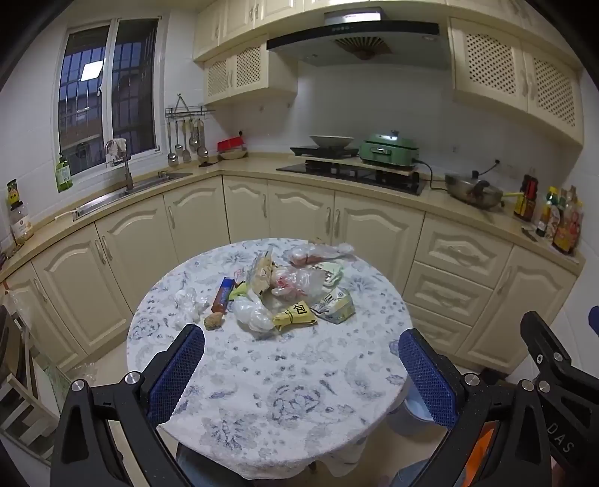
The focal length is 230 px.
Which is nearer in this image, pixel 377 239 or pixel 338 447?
pixel 338 447

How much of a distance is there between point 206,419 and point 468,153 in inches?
58.58

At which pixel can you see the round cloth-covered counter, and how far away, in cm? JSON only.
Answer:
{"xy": [270, 405], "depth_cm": 26.1}

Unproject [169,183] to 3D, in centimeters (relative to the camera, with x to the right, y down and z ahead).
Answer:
(-73.4, -45.7, 110.9)

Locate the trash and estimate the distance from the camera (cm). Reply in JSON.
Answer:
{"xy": [285, 292], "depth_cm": 47.3}

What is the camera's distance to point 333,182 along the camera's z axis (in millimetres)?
983

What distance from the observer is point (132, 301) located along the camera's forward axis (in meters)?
1.12

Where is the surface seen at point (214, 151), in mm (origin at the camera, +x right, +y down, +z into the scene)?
(-737, -961, 1741)

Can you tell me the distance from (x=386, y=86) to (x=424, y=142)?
397 millimetres

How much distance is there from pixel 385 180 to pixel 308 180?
371 mm

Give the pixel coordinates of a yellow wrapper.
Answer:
(296, 317)

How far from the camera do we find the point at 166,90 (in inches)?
44.84

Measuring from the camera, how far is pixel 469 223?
72.1cm

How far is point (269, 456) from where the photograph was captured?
19.9cm

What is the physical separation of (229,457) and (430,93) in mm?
1563

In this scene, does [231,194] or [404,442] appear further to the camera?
[231,194]

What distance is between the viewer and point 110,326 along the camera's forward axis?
1.00 m

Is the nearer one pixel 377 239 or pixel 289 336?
pixel 289 336

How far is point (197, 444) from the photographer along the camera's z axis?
0.20m

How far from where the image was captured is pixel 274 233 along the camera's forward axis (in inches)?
53.52
